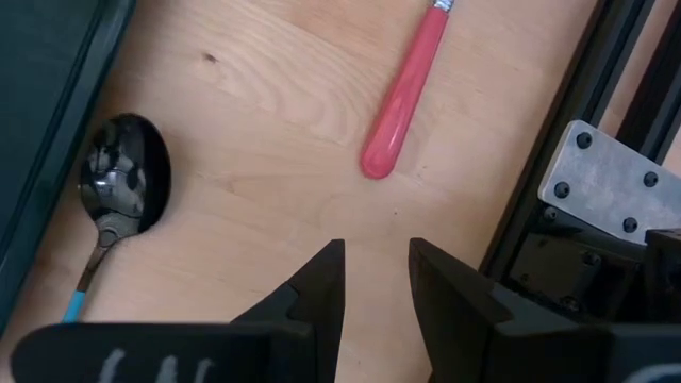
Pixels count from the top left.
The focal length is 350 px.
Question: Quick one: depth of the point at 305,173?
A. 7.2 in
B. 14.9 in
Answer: A.

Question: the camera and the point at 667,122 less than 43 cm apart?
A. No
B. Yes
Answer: B.

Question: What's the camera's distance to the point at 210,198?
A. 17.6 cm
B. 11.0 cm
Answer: A.

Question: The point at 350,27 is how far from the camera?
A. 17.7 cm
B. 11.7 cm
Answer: A.

